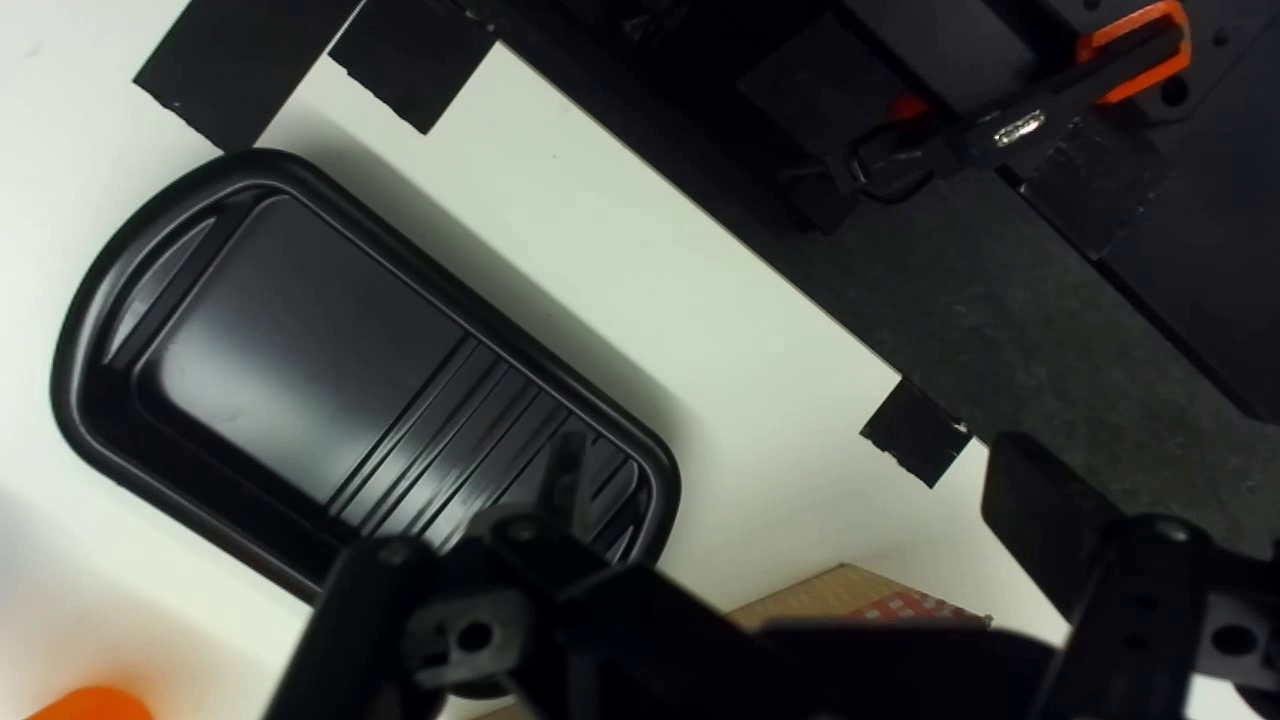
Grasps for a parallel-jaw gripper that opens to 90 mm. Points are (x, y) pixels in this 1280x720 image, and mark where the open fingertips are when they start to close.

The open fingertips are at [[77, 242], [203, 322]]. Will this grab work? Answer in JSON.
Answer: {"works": true}

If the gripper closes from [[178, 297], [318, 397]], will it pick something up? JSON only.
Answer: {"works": false, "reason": "misses"}

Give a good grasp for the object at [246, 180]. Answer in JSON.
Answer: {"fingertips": [[400, 292], [446, 240]]}

